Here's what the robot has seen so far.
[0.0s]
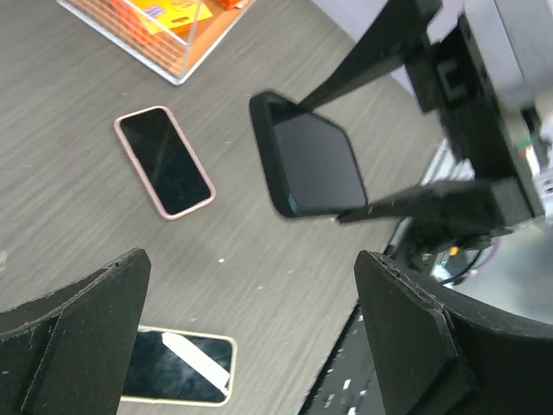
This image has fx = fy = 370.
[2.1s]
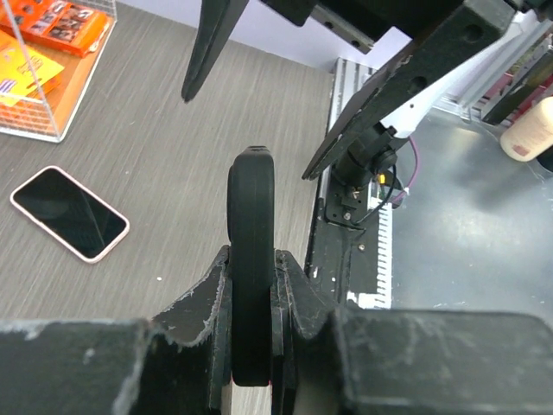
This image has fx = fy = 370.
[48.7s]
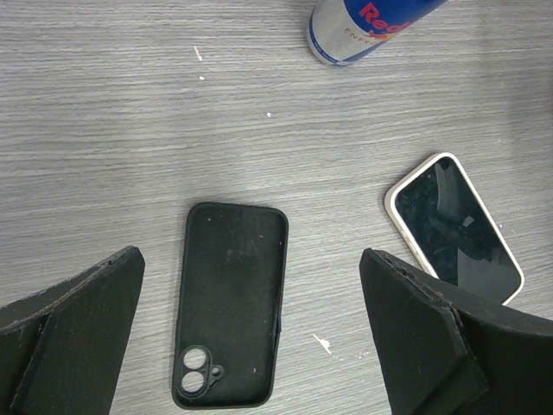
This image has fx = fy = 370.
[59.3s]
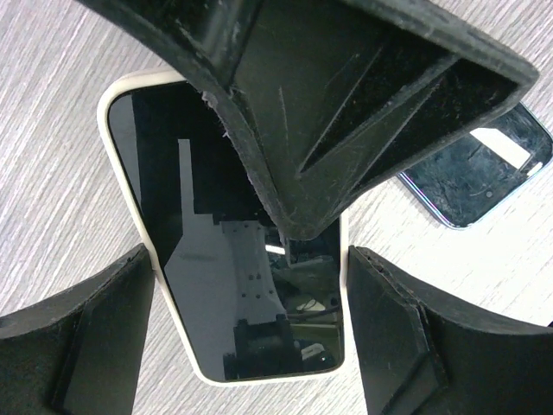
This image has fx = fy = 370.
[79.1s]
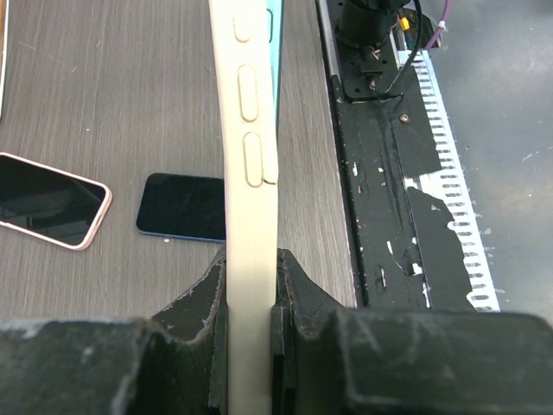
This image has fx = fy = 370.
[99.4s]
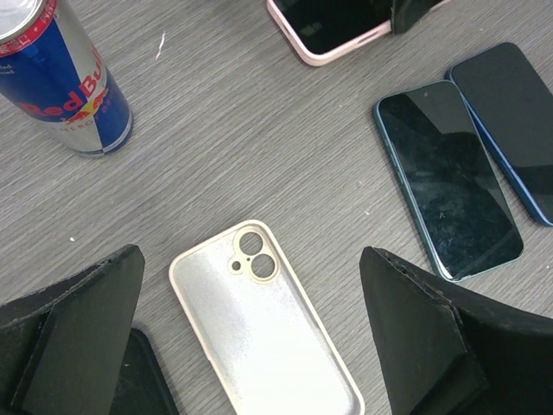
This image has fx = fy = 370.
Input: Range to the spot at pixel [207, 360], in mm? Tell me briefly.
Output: That's 247 millimetres.
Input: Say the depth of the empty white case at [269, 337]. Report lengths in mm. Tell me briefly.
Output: Its depth is about 252 millimetres.
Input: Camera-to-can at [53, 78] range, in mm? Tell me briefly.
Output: The depth is 169 millimetres.
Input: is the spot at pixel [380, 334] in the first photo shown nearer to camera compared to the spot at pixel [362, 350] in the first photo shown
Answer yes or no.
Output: yes
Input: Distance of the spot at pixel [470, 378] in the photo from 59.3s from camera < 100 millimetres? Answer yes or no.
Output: yes
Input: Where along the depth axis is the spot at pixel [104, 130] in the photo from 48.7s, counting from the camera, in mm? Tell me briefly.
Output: Maybe 253 millimetres.
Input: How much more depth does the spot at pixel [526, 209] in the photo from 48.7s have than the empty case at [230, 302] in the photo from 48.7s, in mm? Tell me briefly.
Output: Estimated 81 millimetres.
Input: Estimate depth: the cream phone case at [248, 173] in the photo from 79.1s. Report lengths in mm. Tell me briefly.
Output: Estimated at 83 millimetres.
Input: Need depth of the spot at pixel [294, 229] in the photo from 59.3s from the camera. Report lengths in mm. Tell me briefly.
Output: The depth is 102 millimetres.
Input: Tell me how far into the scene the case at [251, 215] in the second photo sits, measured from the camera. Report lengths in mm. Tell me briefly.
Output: Around 103 millimetres.
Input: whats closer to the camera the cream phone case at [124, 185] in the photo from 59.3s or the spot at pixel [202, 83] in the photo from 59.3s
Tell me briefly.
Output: The spot at pixel [202, 83] in the photo from 59.3s.
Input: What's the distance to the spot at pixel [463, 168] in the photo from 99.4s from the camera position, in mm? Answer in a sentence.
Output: The camera is 285 millimetres from the spot at pixel [463, 168] in the photo from 99.4s.
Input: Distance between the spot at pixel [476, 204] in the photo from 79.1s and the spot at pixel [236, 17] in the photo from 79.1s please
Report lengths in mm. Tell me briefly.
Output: Around 401 millimetres.
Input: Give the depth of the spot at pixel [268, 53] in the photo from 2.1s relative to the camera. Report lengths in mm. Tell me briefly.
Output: Around 768 millimetres.
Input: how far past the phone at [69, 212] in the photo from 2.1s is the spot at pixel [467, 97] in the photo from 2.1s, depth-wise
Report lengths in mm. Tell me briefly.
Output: Around 325 millimetres deeper.
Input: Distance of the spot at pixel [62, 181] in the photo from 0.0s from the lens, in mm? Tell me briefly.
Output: The depth is 434 millimetres.
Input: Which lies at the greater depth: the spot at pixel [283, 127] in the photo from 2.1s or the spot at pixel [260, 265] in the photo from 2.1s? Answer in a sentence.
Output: I'd go with the spot at pixel [283, 127] in the photo from 2.1s.
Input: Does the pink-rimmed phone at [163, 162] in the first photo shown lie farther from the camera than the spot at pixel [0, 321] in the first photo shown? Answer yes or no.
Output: yes
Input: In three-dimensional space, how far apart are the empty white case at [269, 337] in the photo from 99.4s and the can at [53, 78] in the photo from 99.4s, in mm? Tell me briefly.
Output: ~197 millimetres
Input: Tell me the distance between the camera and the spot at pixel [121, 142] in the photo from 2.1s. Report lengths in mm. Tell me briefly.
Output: Approximately 575 millimetres.
